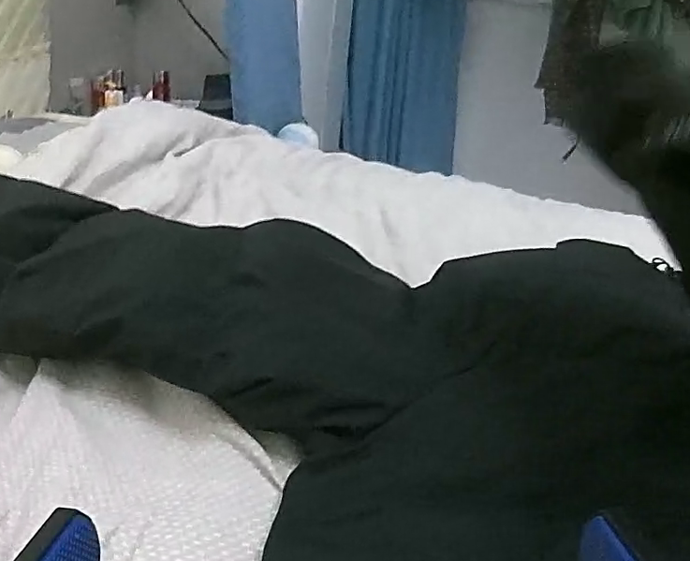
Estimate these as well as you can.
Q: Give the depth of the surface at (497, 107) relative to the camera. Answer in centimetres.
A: 216.5 centimetres
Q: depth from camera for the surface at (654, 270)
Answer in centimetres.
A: 51.4 centimetres
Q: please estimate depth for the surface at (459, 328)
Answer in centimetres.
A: 42.3 centimetres
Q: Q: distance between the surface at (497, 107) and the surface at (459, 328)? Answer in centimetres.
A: 195.7 centimetres
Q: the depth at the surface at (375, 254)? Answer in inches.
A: 23.4 inches
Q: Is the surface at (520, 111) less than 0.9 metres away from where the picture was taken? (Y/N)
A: N
